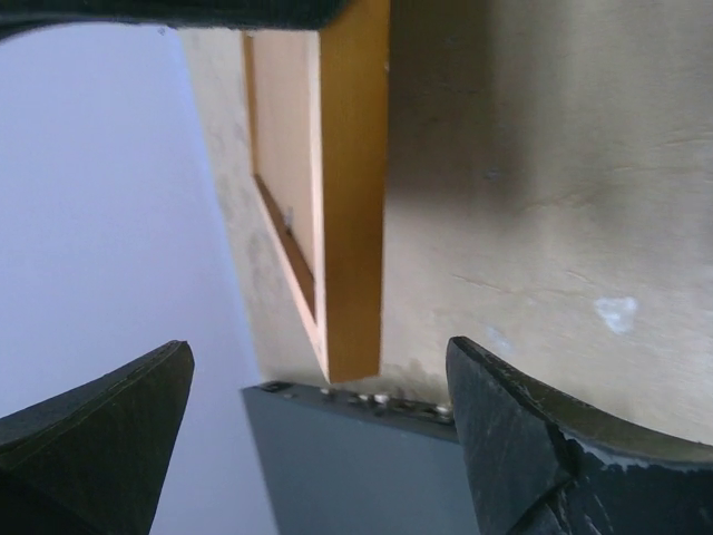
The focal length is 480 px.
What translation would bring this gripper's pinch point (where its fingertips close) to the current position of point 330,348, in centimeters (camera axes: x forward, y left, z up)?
(1.8, -0.2, -0.2)

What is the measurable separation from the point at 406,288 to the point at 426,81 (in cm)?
12.6

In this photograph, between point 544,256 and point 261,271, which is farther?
point 261,271

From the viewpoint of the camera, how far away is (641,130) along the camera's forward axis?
0.172 metres

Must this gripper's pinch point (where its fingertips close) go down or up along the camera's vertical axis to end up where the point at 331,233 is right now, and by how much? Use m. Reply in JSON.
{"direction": "up", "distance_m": 0.037}

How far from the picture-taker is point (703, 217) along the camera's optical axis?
0.527ft

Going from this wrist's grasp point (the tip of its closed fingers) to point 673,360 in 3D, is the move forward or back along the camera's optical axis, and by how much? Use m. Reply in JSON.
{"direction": "forward", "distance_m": 0.031}

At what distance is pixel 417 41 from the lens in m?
0.258

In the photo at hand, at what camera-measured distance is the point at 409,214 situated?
29.5 cm

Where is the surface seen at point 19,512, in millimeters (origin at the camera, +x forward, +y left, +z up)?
(67, 49, -36)

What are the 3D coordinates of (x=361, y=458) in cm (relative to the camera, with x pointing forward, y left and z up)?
(32.3, -0.3, -13.0)

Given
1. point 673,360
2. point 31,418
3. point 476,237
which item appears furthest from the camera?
point 476,237

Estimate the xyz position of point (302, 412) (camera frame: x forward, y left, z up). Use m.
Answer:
(0.402, 0.046, -0.123)

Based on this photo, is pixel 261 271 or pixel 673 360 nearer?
pixel 673 360

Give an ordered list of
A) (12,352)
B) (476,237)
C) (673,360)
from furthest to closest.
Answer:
(12,352), (476,237), (673,360)

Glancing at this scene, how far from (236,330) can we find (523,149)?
529mm

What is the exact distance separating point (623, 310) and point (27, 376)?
61.9 cm

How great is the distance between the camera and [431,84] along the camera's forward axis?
0.840 ft

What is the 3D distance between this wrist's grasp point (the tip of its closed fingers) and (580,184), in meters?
0.128

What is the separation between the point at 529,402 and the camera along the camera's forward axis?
9.5 cm

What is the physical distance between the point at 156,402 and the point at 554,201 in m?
0.174

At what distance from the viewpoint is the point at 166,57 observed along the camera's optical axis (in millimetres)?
666

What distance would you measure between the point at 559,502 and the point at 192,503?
650 mm

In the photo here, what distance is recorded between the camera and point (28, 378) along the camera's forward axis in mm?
547

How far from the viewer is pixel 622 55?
17.2cm

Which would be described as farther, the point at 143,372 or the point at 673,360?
the point at 673,360

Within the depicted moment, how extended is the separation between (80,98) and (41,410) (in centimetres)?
64.6
